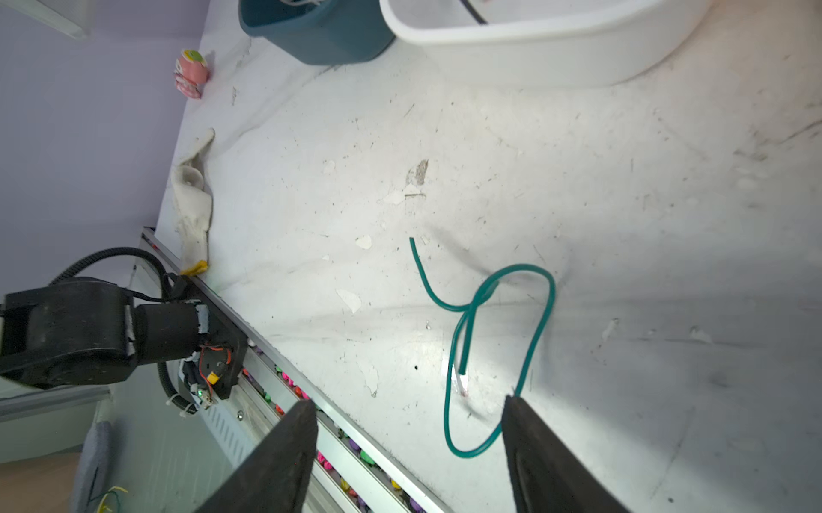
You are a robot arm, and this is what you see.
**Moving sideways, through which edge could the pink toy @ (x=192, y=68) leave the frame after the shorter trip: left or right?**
Left

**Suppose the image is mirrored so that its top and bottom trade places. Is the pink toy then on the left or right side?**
Left

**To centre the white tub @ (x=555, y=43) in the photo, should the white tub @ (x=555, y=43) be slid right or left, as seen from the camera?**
Left

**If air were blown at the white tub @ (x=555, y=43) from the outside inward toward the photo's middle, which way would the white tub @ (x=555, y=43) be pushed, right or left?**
Left

